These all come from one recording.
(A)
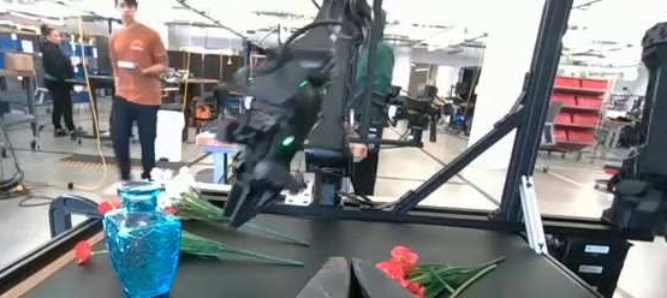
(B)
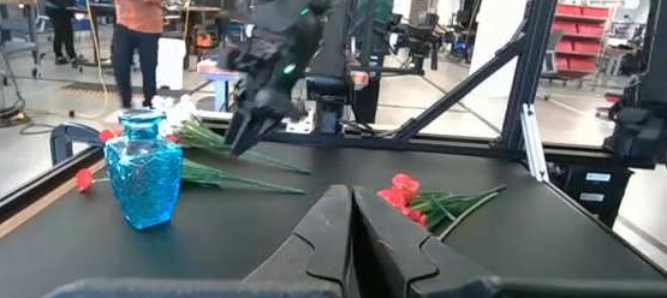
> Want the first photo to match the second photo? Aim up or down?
down
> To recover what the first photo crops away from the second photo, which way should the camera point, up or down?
down
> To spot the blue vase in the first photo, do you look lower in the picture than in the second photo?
yes
